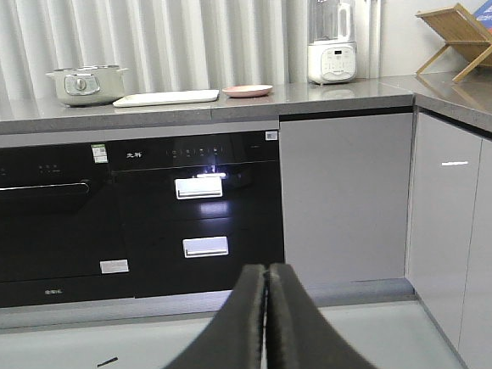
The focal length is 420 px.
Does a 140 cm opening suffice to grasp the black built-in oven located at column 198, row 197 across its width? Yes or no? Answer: yes
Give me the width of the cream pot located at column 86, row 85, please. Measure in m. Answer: about 0.140 m
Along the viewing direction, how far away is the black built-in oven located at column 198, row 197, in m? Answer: about 1.503 m
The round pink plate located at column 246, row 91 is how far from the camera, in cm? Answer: about 153.7 cm
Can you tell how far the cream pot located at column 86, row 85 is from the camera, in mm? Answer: about 1521 mm
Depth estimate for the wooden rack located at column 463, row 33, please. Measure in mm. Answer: about 1613 mm
